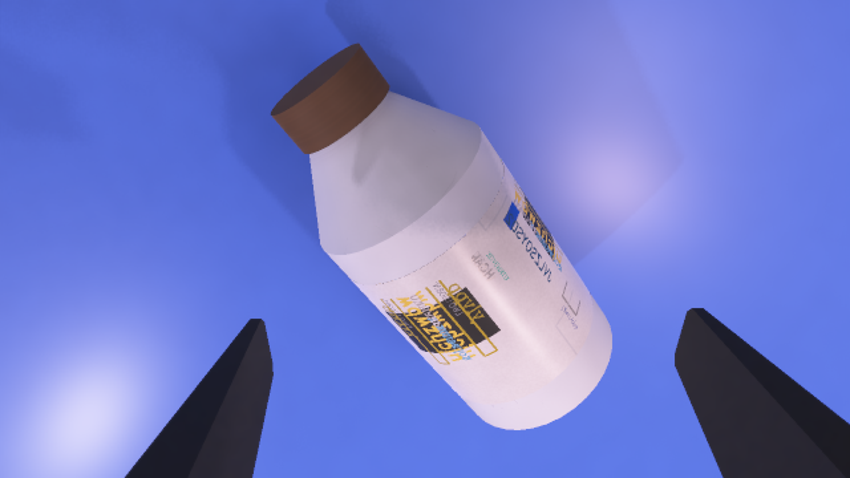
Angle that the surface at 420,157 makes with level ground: 44°
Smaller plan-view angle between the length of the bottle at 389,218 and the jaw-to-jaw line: 56°
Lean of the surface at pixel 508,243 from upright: 55°
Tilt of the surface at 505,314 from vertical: 79°
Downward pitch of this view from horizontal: 62°
